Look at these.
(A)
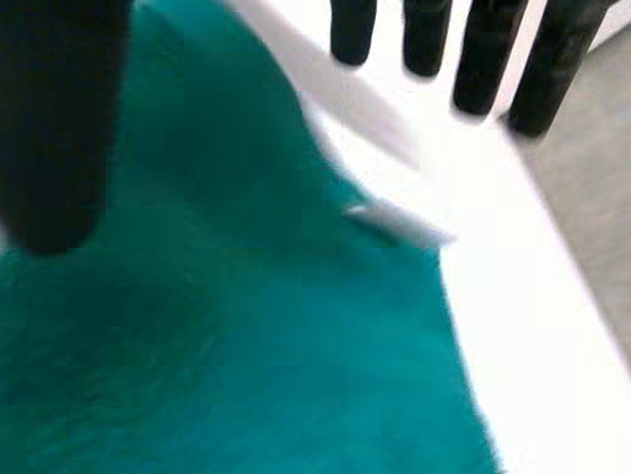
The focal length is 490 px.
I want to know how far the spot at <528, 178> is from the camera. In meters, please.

About 0.760 m.

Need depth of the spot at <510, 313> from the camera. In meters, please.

Its depth is about 0.382 m.

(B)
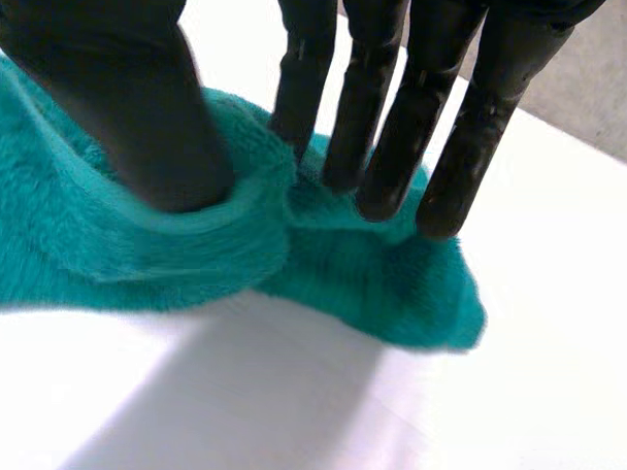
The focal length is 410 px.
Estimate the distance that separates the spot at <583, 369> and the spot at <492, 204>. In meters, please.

Close to 0.165 m.

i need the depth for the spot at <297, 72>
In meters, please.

Roughly 0.144 m from the viewpoint.

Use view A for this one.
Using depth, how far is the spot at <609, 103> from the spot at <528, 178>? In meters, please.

I get 0.165 m.

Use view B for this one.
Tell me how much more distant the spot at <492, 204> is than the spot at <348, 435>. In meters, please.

By about 0.174 m.

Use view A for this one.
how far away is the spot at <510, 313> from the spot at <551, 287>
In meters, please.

Roughly 0.162 m.

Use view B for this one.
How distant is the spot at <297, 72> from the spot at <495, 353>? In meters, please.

Around 0.238 m.

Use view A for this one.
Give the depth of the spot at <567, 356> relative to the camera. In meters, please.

0.429 m, roughly.

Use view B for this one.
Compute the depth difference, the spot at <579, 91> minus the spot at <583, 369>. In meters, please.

It's 0.246 m deeper.

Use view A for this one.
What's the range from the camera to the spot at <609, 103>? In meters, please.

Estimated at 0.720 m.

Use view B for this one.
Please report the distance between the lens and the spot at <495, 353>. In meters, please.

Roughly 0.283 m from the viewpoint.

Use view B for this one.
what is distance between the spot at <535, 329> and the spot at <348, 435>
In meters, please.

Around 0.175 m, point to point.

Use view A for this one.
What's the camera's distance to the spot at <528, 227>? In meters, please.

About 0.579 m.

